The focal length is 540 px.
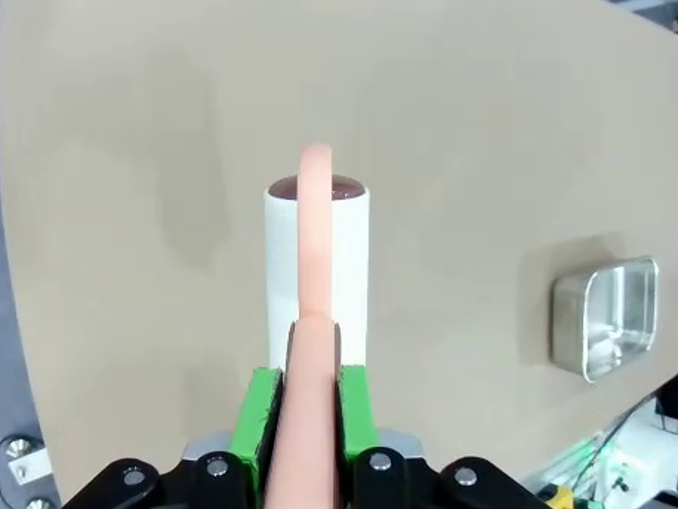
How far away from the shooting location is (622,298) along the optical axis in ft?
2.156

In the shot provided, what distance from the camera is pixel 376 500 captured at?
9.7 cm

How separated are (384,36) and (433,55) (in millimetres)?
56

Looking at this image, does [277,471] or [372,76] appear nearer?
[277,471]

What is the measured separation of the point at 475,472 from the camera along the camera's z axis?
4.17 inches

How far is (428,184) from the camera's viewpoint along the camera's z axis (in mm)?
475

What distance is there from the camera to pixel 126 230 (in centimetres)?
34.5

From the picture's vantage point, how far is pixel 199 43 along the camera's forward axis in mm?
362

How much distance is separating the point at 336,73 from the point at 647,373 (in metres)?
0.666

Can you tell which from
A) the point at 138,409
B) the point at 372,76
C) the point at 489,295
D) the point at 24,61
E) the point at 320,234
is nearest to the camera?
the point at 320,234

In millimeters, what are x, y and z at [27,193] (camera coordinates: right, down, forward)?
(-203, -41, 309)

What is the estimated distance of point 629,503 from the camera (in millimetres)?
929

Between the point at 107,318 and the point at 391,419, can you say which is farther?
the point at 391,419

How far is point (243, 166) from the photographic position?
386 millimetres

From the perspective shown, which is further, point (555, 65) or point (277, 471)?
point (555, 65)

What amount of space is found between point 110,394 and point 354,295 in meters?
0.231

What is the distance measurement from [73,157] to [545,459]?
60.7 centimetres

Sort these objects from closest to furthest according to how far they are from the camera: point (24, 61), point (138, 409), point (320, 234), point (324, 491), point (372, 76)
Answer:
point (324, 491) < point (320, 234) < point (24, 61) < point (138, 409) < point (372, 76)

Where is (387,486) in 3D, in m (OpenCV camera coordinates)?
(0.010, 0.047, 0.101)

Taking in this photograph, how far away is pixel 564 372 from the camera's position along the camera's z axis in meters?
0.607

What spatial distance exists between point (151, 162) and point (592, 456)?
966 millimetres

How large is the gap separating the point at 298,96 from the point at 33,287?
24.1 cm

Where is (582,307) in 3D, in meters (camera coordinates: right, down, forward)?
(0.259, 0.055, 0.531)
